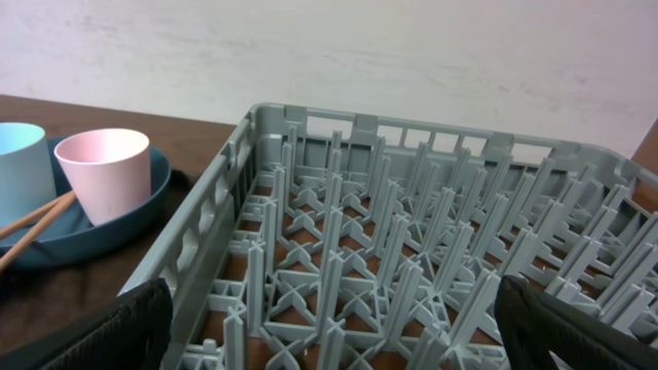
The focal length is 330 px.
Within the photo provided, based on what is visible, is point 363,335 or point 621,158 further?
point 621,158

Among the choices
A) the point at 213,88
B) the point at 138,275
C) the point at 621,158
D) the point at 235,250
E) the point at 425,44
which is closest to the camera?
the point at 138,275

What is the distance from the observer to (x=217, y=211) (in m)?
0.286

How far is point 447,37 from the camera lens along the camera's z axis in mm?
508

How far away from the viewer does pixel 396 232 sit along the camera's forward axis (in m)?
0.278

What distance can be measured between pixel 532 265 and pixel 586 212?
0.594 ft

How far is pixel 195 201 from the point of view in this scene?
0.232m

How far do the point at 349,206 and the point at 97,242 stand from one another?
0.267m

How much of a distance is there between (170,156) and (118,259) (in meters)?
0.207

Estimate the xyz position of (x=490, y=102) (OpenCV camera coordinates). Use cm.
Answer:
(27.4, -13.5, 55.2)

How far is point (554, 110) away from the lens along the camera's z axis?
0.555m

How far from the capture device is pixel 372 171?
0.442 meters

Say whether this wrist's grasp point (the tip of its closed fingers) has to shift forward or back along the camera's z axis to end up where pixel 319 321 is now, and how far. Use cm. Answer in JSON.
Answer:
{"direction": "forward", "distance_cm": 15.3}

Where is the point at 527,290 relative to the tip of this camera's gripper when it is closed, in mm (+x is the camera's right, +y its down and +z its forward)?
(50, -9, -13)

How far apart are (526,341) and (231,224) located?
0.963 ft

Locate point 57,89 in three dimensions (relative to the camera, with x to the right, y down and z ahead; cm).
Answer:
(-48.5, -16.9, 59.5)

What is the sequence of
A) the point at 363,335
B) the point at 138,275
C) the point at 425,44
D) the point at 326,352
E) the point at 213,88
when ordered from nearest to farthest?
the point at 138,275, the point at 326,352, the point at 363,335, the point at 425,44, the point at 213,88

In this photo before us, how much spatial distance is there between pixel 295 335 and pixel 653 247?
33.0cm

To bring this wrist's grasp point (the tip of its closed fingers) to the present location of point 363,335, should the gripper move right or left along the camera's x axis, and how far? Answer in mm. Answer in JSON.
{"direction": "right", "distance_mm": 28}

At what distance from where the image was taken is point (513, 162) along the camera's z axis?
1.402 feet

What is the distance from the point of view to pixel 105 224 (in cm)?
27.1

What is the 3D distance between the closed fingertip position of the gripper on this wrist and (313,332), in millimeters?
172

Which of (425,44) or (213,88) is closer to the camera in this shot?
(425,44)

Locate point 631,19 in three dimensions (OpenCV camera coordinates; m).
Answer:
(0.448, -0.242, 0.486)

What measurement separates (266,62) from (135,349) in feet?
1.714

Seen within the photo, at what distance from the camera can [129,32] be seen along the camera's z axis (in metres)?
0.536
